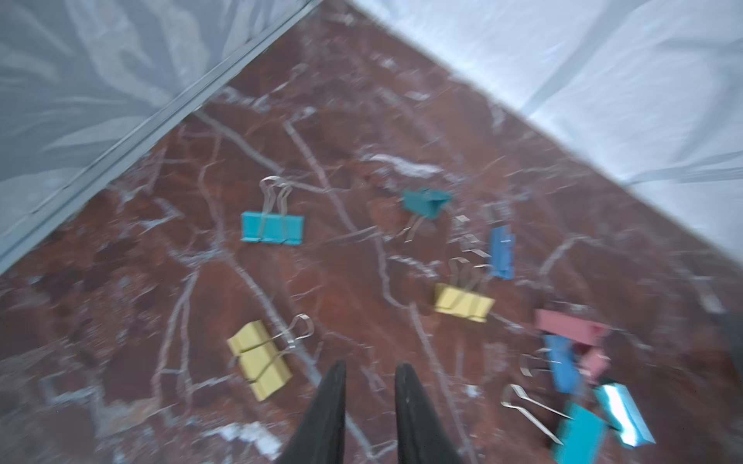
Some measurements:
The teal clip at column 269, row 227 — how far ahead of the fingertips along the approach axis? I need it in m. Approx. 0.148 metres
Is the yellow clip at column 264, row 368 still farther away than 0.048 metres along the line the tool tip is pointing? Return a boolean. True
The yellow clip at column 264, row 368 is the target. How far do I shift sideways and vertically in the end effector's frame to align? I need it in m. 0.080 metres to the left, 0.088 metres down
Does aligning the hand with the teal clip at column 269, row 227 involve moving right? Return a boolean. False
